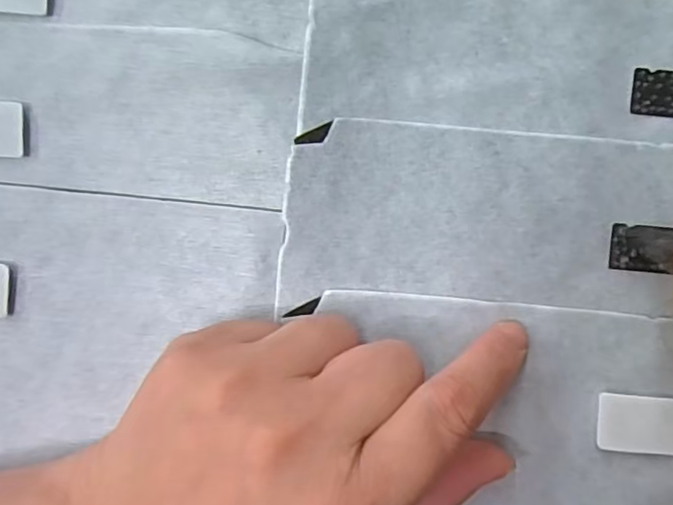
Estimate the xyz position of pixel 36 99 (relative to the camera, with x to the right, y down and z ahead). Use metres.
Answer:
(-0.103, -0.054, 0.197)

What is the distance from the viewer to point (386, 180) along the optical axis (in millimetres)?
193

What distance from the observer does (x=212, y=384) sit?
158mm

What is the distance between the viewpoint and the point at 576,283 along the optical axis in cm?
19.2

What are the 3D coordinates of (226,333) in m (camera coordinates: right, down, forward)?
(-0.033, 0.023, 0.177)

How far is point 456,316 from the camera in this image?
19.7 cm

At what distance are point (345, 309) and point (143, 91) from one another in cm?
10.2

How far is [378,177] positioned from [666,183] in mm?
100

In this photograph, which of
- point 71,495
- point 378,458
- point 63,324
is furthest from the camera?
point 63,324

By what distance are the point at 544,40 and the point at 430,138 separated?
0.053 meters

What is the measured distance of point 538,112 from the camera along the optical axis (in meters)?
0.187

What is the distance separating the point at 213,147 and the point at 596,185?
13.4 centimetres

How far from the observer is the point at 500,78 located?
187 millimetres

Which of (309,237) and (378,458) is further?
(309,237)

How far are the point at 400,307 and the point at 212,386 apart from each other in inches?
2.78

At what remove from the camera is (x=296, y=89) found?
0.187 m

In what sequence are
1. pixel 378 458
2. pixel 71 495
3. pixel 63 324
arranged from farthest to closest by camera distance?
1. pixel 63 324
2. pixel 71 495
3. pixel 378 458

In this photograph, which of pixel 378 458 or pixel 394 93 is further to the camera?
pixel 394 93

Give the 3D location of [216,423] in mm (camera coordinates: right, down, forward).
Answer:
(-30, 43, 154)

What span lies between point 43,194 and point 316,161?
0.309 feet

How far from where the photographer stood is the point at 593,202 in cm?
18.8

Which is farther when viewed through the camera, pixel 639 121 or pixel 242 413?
pixel 639 121

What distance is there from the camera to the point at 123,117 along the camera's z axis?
19.7 centimetres
